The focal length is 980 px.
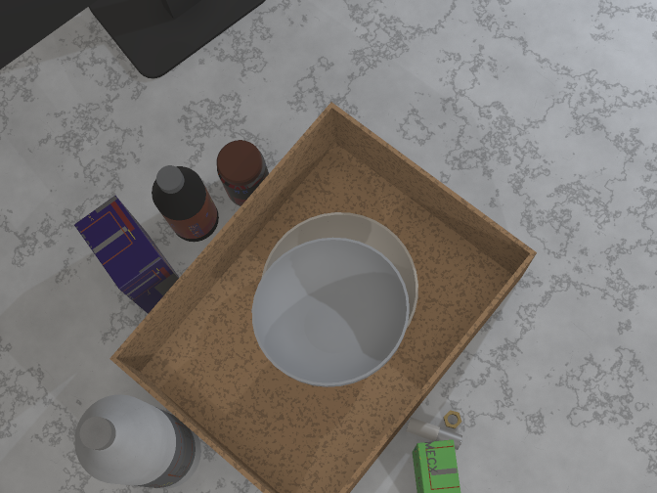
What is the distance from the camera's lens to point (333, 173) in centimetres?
127.3

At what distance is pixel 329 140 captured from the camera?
49.34 inches

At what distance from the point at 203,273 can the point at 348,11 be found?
0.428 metres

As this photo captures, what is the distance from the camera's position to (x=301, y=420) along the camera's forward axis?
3.913 feet

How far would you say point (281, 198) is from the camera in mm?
1238

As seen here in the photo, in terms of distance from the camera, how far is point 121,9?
4.408 ft

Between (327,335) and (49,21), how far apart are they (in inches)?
20.40

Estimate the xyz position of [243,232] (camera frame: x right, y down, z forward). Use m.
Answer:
(-0.104, -0.017, 1.201)

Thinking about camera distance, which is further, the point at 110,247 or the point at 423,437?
the point at 423,437

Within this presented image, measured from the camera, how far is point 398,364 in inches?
47.43

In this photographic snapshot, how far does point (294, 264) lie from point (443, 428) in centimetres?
26.4

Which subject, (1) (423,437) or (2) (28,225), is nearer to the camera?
(1) (423,437)

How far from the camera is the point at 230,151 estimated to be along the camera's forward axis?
1.184 meters

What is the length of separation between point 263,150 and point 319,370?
0.322m

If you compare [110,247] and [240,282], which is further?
[240,282]

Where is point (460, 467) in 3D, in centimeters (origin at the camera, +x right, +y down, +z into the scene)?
(15.8, 26.3, 117.2)

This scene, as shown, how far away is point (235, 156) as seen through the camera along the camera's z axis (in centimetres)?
118.2
